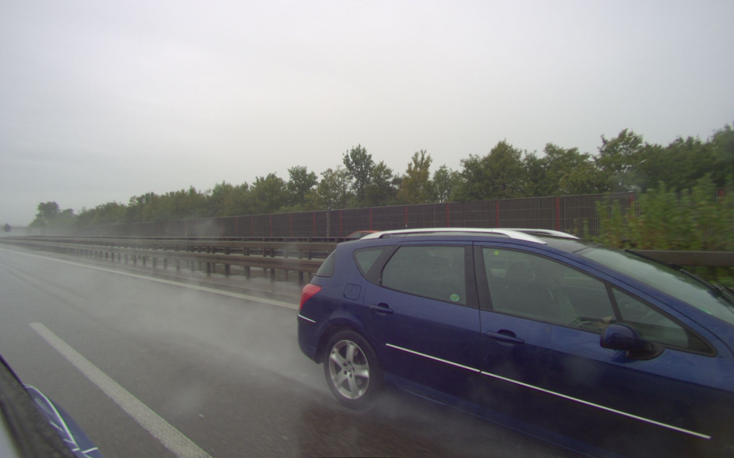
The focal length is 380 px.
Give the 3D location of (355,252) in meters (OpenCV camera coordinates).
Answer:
(-0.05, 0.22, 3.41)

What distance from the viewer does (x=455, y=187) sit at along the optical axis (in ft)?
118

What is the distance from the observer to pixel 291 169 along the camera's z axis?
49.6 meters

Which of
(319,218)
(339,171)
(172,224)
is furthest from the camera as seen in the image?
(172,224)

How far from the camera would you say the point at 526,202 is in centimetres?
2640

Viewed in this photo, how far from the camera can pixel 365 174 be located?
138ft

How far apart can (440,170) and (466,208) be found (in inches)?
326

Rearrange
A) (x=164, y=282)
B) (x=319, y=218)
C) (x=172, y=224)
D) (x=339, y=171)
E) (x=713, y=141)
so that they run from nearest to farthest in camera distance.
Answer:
(x=164, y=282) < (x=713, y=141) < (x=319, y=218) < (x=339, y=171) < (x=172, y=224)

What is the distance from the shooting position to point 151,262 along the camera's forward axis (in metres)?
17.4

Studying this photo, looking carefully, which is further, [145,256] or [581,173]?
[581,173]

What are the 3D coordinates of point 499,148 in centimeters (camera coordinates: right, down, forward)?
(1100, -619, 3049)

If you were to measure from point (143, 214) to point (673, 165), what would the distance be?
276ft

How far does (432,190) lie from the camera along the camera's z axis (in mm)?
35482

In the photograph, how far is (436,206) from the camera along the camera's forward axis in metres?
30.9

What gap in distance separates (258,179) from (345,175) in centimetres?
1943

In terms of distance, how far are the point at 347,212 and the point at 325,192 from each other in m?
7.56

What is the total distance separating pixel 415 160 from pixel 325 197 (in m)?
11.8

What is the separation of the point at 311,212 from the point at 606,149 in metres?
28.1

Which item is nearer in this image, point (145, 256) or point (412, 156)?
point (145, 256)

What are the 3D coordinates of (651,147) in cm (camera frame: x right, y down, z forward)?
(1632, -437, 2140)

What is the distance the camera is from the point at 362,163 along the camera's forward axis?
42.3 meters

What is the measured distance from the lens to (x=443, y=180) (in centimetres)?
3612
